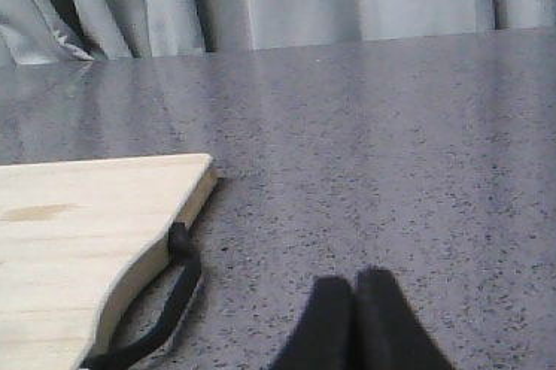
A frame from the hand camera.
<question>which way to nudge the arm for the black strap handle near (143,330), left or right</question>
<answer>Left, as far as I can tell.</answer>
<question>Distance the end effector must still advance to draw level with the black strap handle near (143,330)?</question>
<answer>0.153 m along the approach axis.</answer>
